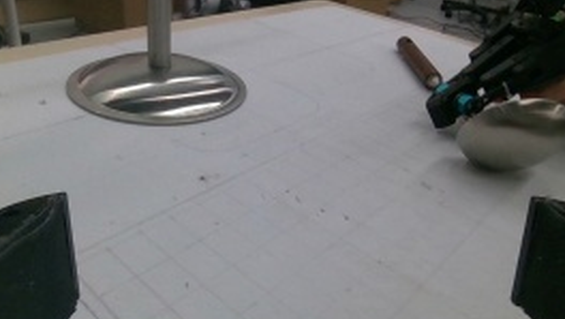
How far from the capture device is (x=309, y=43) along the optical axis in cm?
60.0

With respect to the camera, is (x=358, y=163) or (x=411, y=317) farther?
(x=358, y=163)

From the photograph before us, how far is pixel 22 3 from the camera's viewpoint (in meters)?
2.152

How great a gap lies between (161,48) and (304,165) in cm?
16.3

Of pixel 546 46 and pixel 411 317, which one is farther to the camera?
pixel 546 46

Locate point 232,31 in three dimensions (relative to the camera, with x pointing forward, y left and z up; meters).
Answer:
(0.598, 0.065, 0.162)

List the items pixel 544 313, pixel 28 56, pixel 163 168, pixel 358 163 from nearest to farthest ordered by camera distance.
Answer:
pixel 544 313, pixel 163 168, pixel 358 163, pixel 28 56

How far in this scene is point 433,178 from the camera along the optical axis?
0.335 metres

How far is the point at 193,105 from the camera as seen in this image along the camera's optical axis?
36.6 cm

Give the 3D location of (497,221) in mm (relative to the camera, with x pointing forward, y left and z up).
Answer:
(298, -134, -39)

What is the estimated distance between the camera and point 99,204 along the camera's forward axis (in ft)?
0.824

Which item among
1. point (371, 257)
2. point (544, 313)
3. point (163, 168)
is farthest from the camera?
point (163, 168)

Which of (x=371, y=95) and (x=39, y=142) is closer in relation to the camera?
(x=39, y=142)

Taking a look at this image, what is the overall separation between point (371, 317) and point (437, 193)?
0.435 feet

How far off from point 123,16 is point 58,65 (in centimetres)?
165.6

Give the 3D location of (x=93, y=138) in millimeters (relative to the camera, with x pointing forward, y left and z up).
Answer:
(314, 131, 15)

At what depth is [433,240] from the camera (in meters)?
0.269

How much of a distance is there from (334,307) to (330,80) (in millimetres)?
312

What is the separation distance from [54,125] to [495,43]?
13.73 inches

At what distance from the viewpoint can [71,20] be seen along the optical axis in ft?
7.638

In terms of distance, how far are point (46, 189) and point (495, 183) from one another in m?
0.300

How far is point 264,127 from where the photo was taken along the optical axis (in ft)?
1.203

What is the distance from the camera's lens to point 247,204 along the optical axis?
27.3cm
